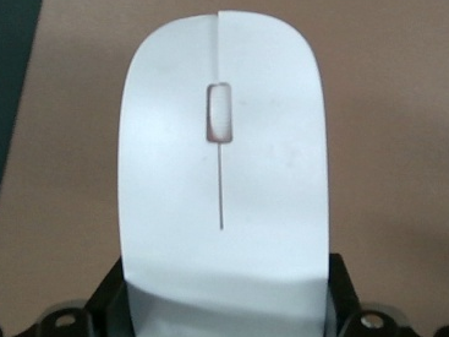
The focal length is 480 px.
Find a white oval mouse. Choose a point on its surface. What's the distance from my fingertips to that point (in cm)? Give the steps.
Where the fingertips would meet: pixel (231, 291), depth ≈ 16.4 cm
White oval mouse: pixel (223, 155), depth ≈ 12.4 cm
Ahead = object depth − fingertip depth = 12.4 − 16.4 = -4.0 cm
Right of the fingertips ≈ 0.1 cm
Down from the fingertips ≈ -5.1 cm
Straight-line distance = √(ahead² + right² + down²) = √((-4.0)² + 0.1² + (-5.1)²) = 6.5 cm
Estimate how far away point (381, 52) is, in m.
0.356
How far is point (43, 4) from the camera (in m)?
0.372
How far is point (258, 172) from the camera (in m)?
0.124
